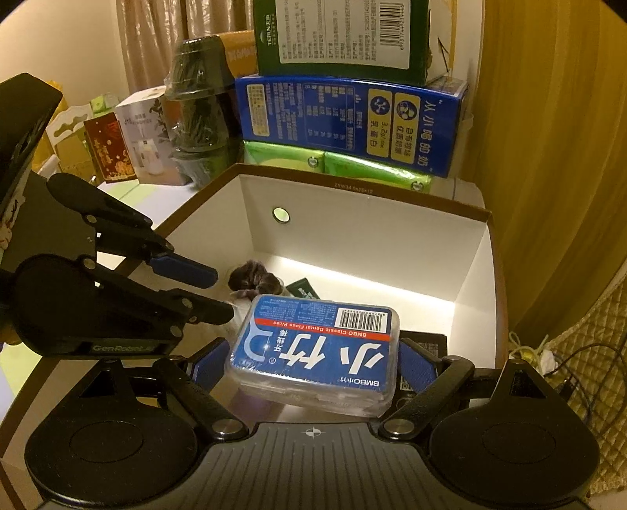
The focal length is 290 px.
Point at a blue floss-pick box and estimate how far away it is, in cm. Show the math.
Location: (313, 345)
Edge pixels: (307, 406), (319, 300)
Size in the image = sqrt((319 - 307)^2 + (406 - 300)^2) = 107 px
True size ≈ 5.1 cm
Depth = focal length * true size / size in the image = 290 * 5.1 / 107 = 13.8 cm
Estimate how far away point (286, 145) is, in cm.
35.6
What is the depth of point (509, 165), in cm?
41.9
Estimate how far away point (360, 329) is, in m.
0.13
